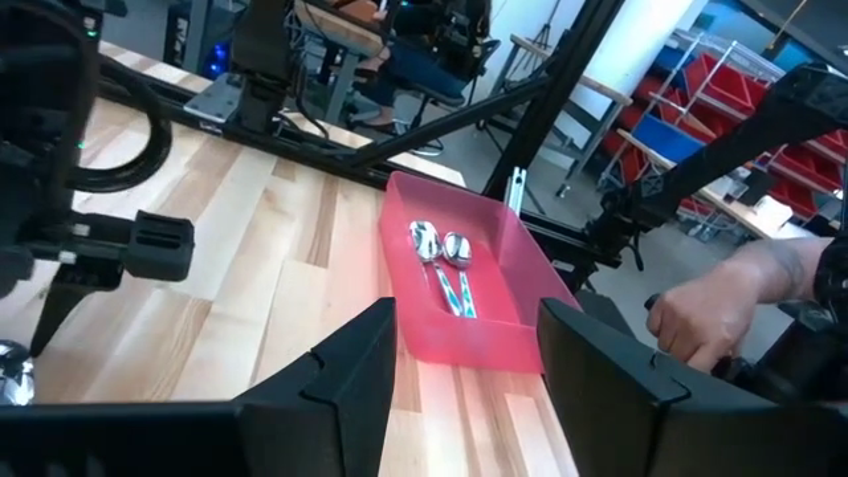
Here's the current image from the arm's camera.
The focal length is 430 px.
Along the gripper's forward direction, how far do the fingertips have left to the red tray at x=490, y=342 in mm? Around 238 mm forward.
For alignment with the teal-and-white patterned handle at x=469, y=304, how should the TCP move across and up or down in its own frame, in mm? The in-plane displacement from the gripper axis to the teal-and-white patterned handle at x=469, y=304 amounts to 34 mm right and 167 mm down.
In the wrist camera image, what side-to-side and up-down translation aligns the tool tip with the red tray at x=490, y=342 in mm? Needs 45 mm right and 162 mm down to point at the red tray at x=490, y=342.
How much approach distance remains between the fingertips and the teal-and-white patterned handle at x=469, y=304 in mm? I'd say 322 mm.
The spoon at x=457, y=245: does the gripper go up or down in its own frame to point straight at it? In the gripper frame, pointing straight at the spoon at x=457, y=245 requires the gripper to move down.
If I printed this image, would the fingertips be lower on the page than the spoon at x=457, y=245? Yes.
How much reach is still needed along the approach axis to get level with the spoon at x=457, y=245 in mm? Close to 423 mm.
